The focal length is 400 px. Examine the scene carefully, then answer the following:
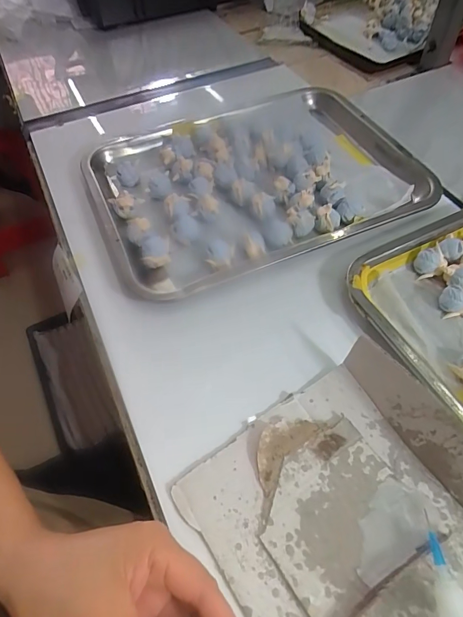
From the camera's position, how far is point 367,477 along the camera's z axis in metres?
0.281

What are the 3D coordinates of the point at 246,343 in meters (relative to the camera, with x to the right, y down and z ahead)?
(0.018, 0.040, 0.462)

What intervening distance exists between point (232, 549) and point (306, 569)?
0.048m

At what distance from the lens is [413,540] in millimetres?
256

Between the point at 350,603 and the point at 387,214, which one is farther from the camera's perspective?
the point at 387,214

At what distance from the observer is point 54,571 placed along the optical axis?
209 mm

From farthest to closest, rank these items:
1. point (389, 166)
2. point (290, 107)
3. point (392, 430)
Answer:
point (290, 107)
point (389, 166)
point (392, 430)

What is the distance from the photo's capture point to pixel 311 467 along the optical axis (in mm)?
285

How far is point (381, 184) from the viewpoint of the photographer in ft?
1.459

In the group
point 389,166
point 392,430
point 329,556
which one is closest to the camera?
point 329,556

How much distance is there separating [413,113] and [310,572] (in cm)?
56.3

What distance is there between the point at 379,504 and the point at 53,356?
3.470 feet

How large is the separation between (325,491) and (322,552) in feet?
0.122

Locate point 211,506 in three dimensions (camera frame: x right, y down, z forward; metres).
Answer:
(-0.014, 0.135, 0.273)

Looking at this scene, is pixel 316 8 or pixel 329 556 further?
pixel 316 8

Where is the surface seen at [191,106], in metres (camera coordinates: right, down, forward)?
(-0.065, -0.330, 0.652)

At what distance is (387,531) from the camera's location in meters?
0.261

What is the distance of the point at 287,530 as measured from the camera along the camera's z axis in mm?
262

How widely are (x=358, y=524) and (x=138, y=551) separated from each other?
143 mm

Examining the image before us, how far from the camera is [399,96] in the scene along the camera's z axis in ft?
1.856

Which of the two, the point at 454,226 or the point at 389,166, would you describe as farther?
the point at 389,166

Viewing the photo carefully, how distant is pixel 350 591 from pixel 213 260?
0.901ft

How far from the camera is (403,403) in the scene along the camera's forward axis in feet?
0.937
